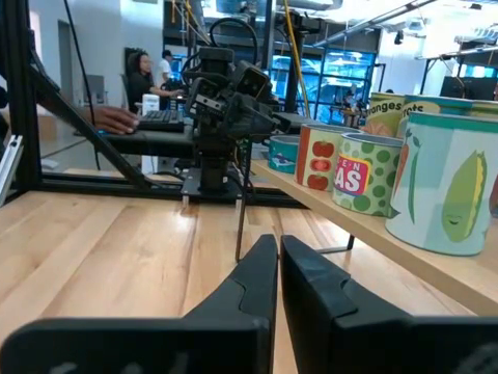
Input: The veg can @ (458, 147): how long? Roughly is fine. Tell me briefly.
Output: Approximately 0.09 metres.
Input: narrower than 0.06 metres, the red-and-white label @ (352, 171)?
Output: yep
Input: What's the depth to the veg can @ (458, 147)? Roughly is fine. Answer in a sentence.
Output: I'd say 0.20 metres.
